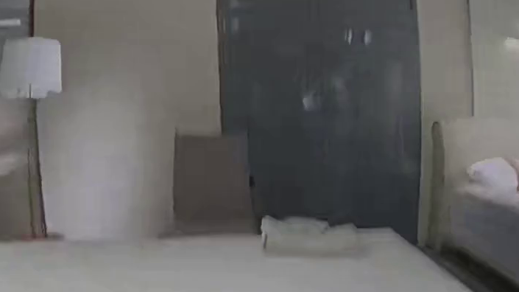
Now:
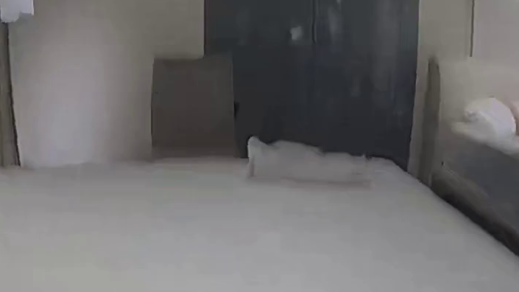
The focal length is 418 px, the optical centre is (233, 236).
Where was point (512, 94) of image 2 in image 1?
[514, 151]
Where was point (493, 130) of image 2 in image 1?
[496, 188]
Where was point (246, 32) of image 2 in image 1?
[260, 107]
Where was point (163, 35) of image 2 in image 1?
[182, 113]
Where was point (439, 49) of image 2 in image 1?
[442, 114]
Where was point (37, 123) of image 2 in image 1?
[63, 194]
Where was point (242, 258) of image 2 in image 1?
out of view
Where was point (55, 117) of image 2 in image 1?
[81, 189]
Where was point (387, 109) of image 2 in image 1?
[396, 175]
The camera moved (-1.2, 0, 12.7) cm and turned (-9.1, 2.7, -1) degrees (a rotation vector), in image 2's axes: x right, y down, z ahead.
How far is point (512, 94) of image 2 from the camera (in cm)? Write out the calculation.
Match in image 1: (514, 151)
Lens distortion: too large to triangulate
Depth ≈ 236.6 cm
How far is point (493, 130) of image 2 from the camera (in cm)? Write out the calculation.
Match in image 1: (496, 188)
Lens distortion: too large to triangulate
Depth ≈ 215.0 cm
